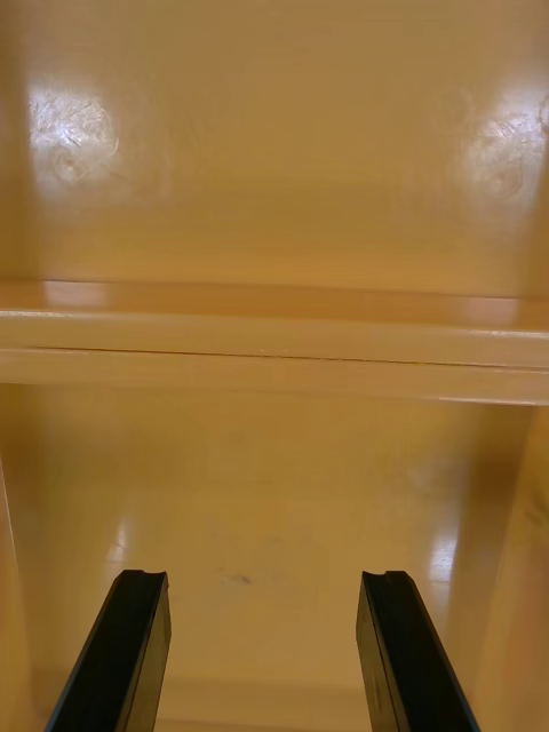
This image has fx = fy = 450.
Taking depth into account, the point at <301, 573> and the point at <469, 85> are 0.275 metres apart.
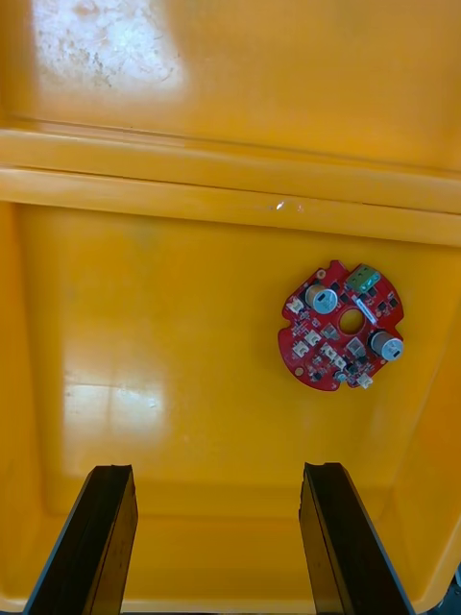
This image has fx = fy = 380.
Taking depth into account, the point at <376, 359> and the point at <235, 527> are 0.196 metres apart.
